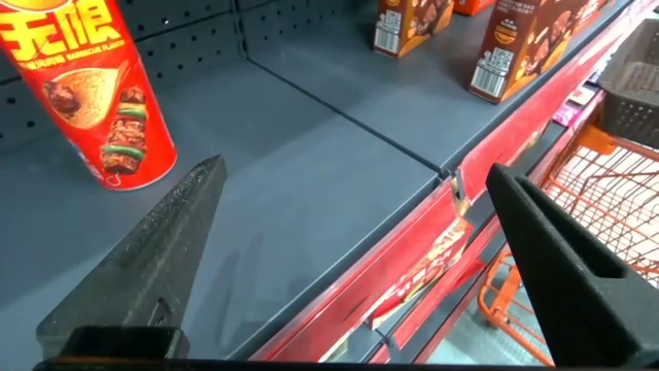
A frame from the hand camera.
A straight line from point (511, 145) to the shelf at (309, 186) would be 231 mm long.
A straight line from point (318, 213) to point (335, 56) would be 233 mm long.
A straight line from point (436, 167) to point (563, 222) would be 192 mm long.
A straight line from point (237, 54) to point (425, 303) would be 521 mm long.
